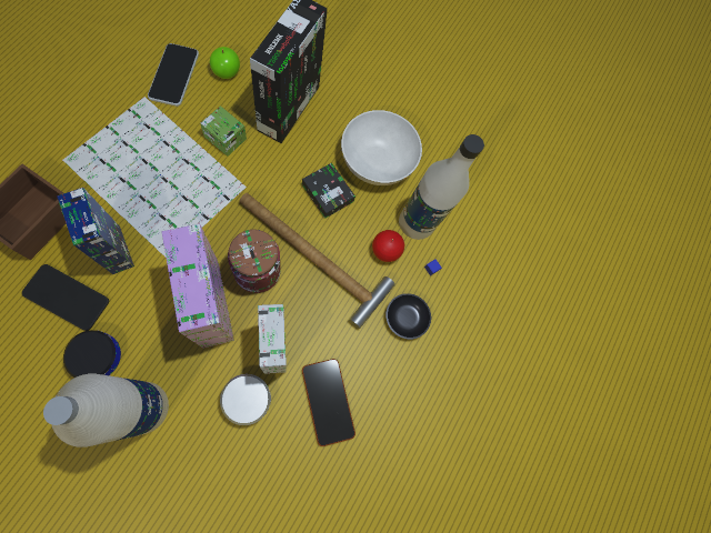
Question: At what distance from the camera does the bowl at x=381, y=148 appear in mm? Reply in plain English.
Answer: The camera is separated from the bowl at x=381, y=148 by 990mm.

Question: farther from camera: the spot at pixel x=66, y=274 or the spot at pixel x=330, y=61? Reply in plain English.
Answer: For the spot at pixel x=66, y=274 versus the spot at pixel x=330, y=61, the deeper object is the spot at pixel x=330, y=61.

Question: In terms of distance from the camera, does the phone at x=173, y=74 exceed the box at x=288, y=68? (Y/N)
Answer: Y

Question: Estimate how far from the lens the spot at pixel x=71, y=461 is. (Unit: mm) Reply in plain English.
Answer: The distance from the camera to the spot at pixel x=71, y=461 comes out to 745mm.

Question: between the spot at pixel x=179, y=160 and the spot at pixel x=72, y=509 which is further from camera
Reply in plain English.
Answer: Of the spot at pixel x=179, y=160 and the spot at pixel x=72, y=509, the more remote from the camera is the spot at pixel x=179, y=160.

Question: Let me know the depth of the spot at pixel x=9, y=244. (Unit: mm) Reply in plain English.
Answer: The spot at pixel x=9, y=244 lies at roughly 768mm from the camera.

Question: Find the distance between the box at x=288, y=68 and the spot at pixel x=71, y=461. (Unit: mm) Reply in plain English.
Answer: The spot at pixel x=71, y=461 lies at a distance from the box at x=288, y=68 of about 750mm.

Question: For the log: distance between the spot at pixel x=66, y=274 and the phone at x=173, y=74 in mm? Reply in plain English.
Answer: Taking depth into account, the spot at pixel x=66, y=274 and the phone at x=173, y=74 are 469mm apart.

